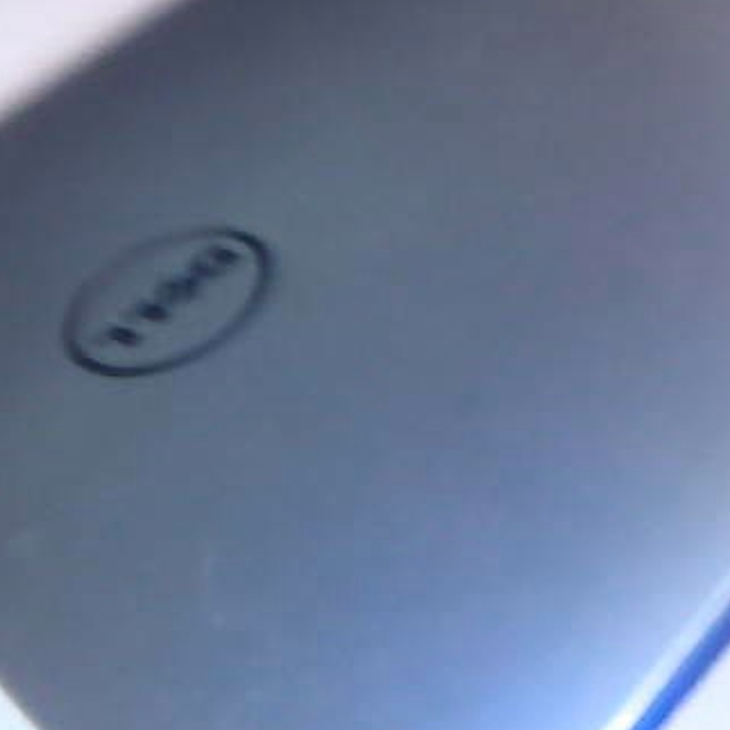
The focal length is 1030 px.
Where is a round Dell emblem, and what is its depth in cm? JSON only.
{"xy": [180, 291], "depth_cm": 19.5}
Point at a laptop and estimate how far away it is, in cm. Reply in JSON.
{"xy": [325, 397], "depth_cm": 16.8}
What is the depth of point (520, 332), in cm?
16.4
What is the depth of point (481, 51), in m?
0.22
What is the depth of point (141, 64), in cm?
26.4
